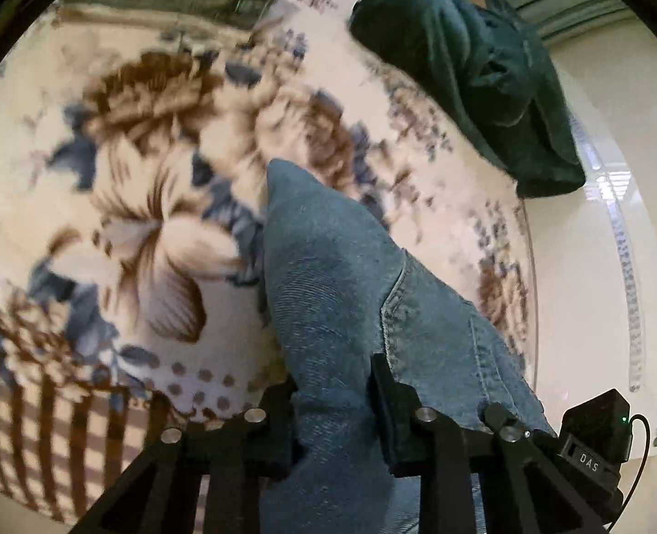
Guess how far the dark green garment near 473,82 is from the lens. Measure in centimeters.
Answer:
It's 42.5 cm away.
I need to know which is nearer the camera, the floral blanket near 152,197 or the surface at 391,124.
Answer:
The floral blanket near 152,197 is closest.
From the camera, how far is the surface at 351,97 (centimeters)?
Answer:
33.3 cm, roughly.
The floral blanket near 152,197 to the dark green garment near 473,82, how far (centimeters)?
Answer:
Around 59.1 cm.
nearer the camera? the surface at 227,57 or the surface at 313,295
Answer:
The surface at 313,295 is closest.
